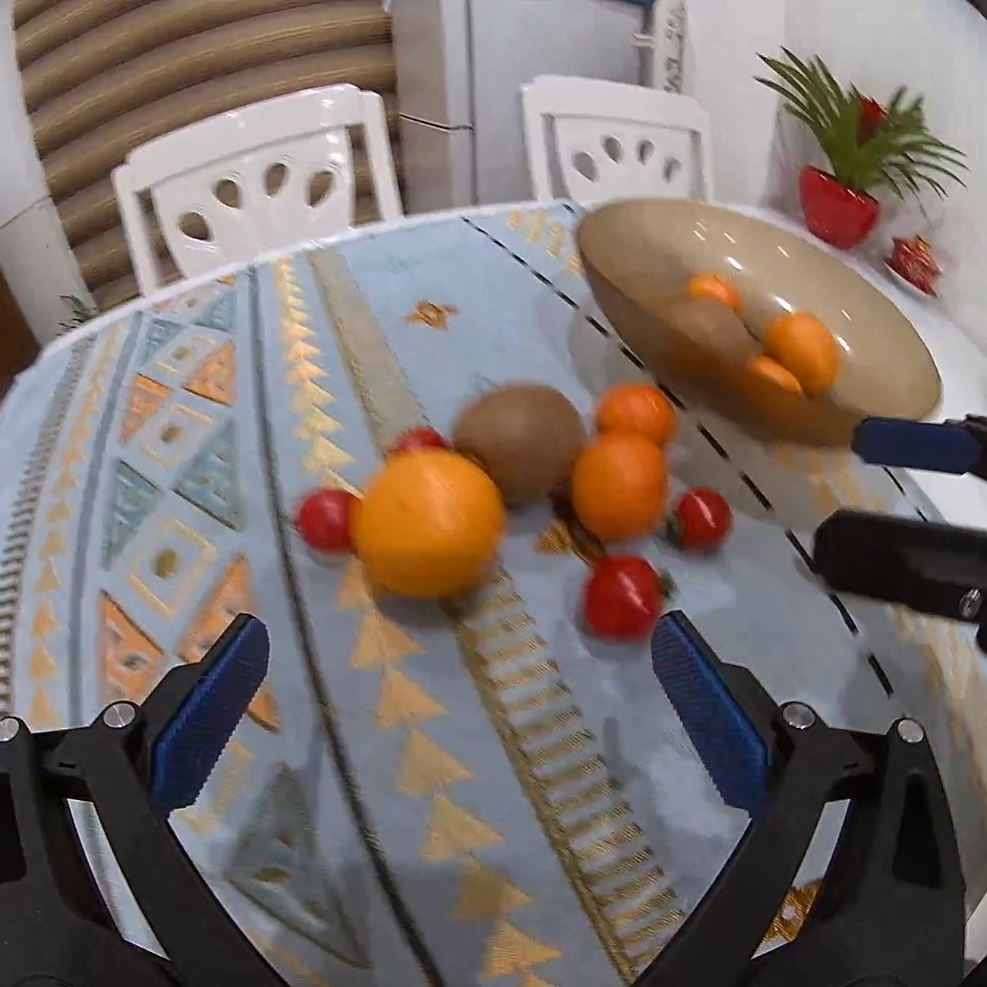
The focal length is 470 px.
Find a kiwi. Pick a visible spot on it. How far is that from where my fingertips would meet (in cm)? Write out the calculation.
Where the fingertips would meet: pixel (455, 610), depth ~ 13.1 cm
Kiwi: pixel (521, 433), depth ~ 18.4 cm
Forward = object depth - fingertip depth = 18.4 - 13.1 = 5.3 cm
Right of the fingertips ~ 2.6 cm
Down from the fingertips ~ -5.6 cm
Distance = sqrt(forward**2 + right**2 + down**2) = sqrt(5.3**2 + 2.6**2 + (-5.6)**2) = 8.1 cm
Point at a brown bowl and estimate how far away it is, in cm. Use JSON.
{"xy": [644, 248], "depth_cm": 31.3}
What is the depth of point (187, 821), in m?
0.127
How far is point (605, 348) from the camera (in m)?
0.293
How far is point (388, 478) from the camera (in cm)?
17.1
